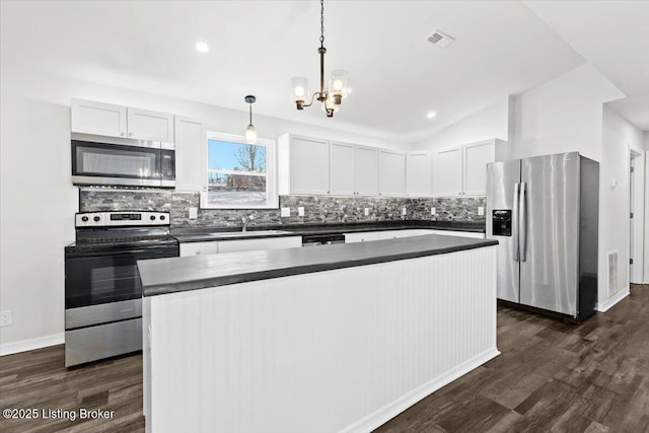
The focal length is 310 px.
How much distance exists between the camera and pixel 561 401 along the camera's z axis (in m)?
2.00

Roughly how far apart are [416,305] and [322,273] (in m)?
0.75

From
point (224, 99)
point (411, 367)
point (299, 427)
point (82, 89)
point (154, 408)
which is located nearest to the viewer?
point (154, 408)

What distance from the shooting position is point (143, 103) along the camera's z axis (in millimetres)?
3346

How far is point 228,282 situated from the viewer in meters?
1.25

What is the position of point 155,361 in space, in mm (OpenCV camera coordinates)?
(-607, 521, 1129)

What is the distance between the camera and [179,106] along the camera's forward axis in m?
3.57

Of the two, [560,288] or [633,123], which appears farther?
[633,123]

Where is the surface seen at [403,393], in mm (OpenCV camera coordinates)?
(480, 1085, 1920)

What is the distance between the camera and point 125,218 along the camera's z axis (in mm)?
3156

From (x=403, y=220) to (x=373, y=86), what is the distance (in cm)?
272

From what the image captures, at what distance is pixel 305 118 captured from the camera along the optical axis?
14.6ft

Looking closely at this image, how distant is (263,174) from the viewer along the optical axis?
4301 millimetres

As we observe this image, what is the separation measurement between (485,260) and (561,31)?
179cm

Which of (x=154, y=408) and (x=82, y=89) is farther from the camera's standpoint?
(x=82, y=89)

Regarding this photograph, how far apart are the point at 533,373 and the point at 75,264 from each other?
3.62 meters

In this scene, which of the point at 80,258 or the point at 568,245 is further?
the point at 568,245

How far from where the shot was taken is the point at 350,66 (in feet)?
11.1

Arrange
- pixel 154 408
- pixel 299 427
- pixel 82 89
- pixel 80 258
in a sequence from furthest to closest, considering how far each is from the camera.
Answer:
pixel 82 89
pixel 80 258
pixel 299 427
pixel 154 408

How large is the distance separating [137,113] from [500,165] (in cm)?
417

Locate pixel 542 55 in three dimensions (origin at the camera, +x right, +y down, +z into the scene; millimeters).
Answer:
(2441, -1810, 3525)

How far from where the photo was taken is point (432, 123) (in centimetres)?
513

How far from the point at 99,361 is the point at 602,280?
5.39m
